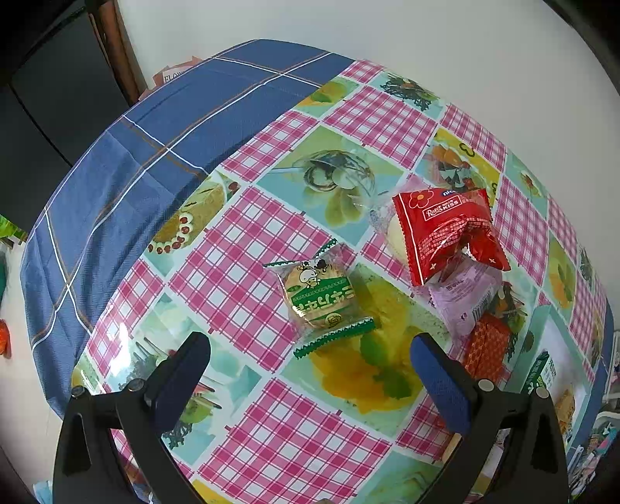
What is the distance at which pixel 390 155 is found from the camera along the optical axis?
24.1 centimetres

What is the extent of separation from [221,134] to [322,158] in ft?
0.420

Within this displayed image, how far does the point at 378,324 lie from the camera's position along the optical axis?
0.189m

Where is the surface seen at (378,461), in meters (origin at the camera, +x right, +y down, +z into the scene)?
(0.060, 0.169, 0.148)

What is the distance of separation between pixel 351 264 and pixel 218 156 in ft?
0.603

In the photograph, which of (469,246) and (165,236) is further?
(165,236)

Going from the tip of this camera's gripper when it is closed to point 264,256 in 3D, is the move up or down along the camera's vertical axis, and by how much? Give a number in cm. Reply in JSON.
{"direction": "up", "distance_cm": 4.4}

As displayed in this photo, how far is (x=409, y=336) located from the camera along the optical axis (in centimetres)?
18.7

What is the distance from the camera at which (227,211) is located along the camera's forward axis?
210mm

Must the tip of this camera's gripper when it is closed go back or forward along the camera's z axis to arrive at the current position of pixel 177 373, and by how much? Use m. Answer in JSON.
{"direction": "back", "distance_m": 0.060}

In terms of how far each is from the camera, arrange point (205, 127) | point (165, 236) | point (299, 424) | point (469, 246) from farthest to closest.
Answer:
point (205, 127) → point (165, 236) → point (299, 424) → point (469, 246)

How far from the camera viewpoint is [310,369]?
175 millimetres

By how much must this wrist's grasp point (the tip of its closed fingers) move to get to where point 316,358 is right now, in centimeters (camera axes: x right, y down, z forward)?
(0.6, 3.8, 4.7)

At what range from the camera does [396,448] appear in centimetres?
15.3

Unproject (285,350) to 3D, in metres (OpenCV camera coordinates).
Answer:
(-0.018, 0.065, 0.177)

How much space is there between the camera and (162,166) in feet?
0.735

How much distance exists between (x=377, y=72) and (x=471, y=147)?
7.60 inches

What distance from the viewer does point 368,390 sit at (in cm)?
17.1

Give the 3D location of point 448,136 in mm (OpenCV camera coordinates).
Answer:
(196, -183, 256)

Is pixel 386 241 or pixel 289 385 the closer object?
pixel 289 385

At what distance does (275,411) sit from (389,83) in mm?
443

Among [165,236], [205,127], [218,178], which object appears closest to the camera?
[165,236]

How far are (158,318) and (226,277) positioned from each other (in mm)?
75

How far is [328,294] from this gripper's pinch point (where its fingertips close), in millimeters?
47

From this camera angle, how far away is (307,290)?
0.173 meters

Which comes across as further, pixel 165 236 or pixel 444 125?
pixel 444 125

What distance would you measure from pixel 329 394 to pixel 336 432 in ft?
0.115
